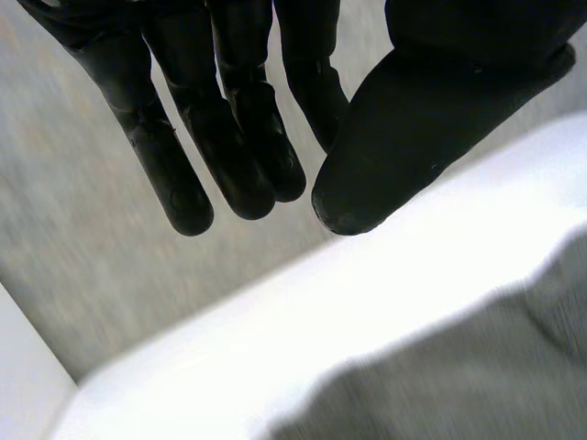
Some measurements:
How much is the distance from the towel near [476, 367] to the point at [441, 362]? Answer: 33 mm.
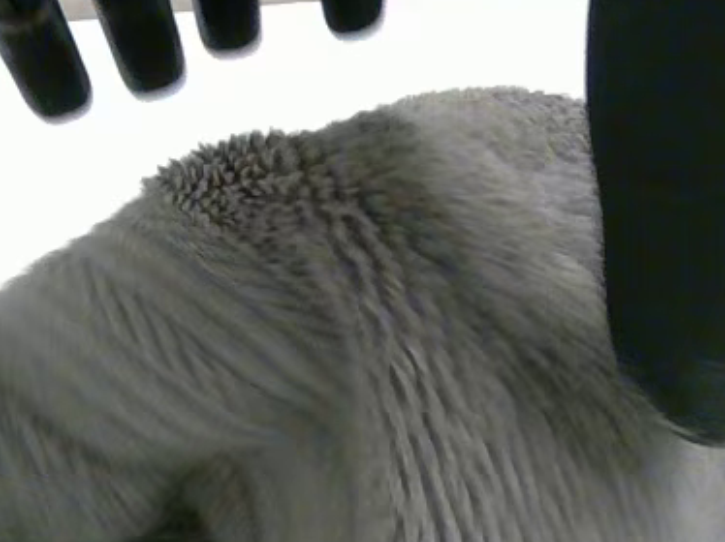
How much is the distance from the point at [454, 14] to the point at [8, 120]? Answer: 329 mm.
